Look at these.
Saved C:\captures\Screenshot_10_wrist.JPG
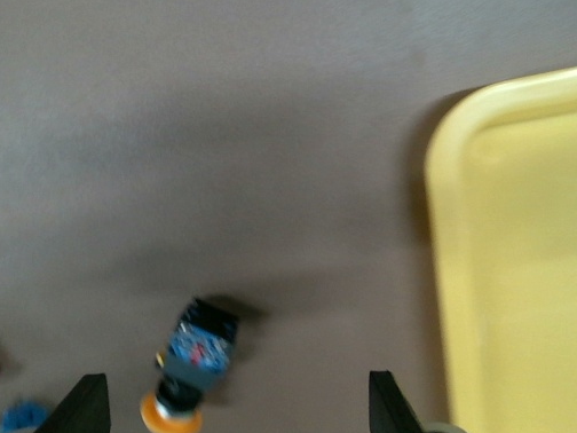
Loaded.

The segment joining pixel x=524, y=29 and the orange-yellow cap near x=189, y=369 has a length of 25 centimetres.
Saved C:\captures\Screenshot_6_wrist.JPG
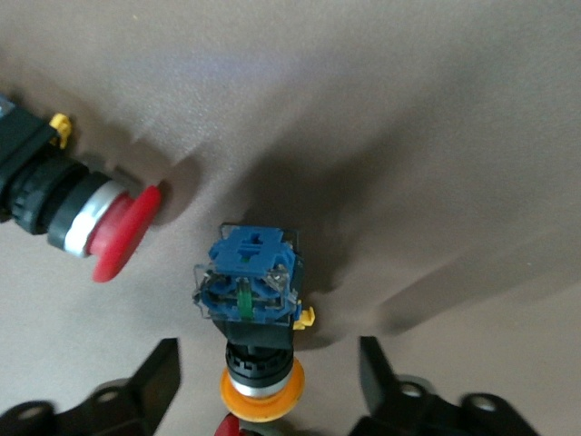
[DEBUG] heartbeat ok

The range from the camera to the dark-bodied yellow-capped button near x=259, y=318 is 12 centimetres.
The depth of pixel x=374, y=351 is 13 centimetres.
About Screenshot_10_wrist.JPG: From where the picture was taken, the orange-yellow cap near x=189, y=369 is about 26 centimetres away.
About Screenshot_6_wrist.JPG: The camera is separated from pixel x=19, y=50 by 12 centimetres.
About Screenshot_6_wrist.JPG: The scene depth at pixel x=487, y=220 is 13 centimetres.
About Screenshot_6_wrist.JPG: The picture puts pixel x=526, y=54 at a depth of 10 centimetres.
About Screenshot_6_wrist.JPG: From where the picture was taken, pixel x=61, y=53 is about 11 centimetres away.
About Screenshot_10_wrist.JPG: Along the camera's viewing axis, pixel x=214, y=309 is 27 centimetres out.
